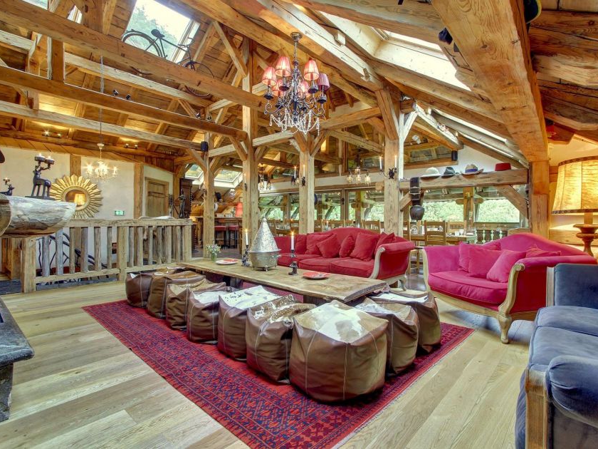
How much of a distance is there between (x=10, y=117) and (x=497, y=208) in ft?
41.0

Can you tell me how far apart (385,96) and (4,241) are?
7.44 metres

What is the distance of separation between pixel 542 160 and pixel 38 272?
8.61m

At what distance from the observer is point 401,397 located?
170cm

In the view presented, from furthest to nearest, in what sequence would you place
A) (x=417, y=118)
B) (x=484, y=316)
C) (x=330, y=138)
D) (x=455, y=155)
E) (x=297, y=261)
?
1. (x=330, y=138)
2. (x=455, y=155)
3. (x=417, y=118)
4. (x=297, y=261)
5. (x=484, y=316)

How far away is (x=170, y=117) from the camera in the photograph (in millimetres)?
5465

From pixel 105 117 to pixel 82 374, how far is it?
7507 mm

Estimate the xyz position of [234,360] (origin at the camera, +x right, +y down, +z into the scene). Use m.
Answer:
(-0.46, 0.97, 2.12)

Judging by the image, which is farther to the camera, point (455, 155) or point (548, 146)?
point (455, 155)

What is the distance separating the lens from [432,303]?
7.53ft

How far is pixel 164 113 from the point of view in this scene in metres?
5.39

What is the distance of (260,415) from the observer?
5.00 feet

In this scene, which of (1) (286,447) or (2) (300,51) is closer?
(1) (286,447)

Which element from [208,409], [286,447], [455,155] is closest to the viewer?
[286,447]

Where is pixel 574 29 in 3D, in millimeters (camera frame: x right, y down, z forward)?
(1457, -1030, 1596)

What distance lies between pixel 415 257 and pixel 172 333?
5.88 m

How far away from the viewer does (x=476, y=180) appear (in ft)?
14.8

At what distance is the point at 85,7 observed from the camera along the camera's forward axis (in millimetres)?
3426

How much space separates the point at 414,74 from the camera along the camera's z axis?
3895mm

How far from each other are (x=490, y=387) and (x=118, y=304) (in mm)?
3653

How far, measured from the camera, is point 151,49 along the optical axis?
6.49 m

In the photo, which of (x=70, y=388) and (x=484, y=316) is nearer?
(x=70, y=388)

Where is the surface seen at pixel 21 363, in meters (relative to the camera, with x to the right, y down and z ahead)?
(-1.92, 0.96, 2.07)
